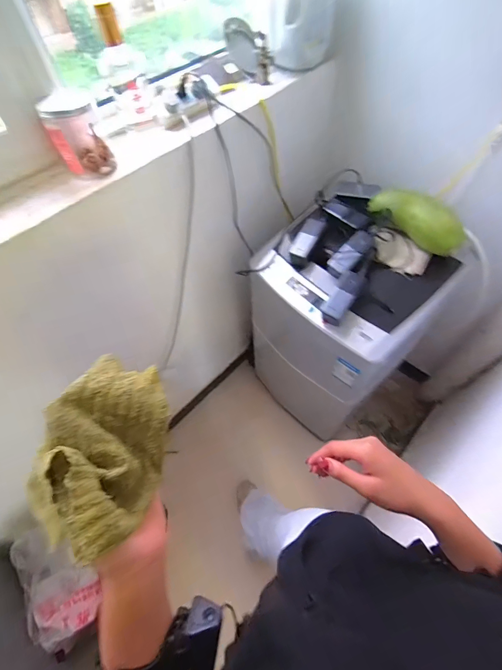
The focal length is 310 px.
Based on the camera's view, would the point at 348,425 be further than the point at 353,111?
Yes

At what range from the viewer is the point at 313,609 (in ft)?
1.152

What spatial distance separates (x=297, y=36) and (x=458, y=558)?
997mm

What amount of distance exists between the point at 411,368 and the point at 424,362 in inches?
8.76

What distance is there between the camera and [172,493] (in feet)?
4.497

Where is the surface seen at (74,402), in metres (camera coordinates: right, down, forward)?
(-0.153, 0.059, 0.272)

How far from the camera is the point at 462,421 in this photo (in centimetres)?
124.8

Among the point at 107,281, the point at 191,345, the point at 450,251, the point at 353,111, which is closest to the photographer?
the point at 107,281

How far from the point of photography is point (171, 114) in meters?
0.671

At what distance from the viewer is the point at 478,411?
3.888 ft

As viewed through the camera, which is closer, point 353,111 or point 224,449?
point 353,111

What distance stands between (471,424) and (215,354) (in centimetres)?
111.1

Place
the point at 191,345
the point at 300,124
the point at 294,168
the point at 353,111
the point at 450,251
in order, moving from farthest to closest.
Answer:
the point at 191,345
the point at 294,168
the point at 300,124
the point at 353,111
the point at 450,251

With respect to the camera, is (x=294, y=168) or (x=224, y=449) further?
(x=224, y=449)

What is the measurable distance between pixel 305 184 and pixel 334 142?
200 millimetres

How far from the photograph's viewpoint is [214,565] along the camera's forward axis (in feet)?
4.435

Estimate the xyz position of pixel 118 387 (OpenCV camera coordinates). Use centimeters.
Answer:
(-12.0, 4.8, 28.4)

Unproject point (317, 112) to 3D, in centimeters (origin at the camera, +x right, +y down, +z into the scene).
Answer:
(22.7, -76.5, 107.9)

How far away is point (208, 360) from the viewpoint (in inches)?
59.82

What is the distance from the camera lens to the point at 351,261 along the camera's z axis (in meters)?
0.772

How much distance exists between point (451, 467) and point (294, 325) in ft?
3.283

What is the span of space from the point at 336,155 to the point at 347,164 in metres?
0.054

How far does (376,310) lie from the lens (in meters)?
0.767
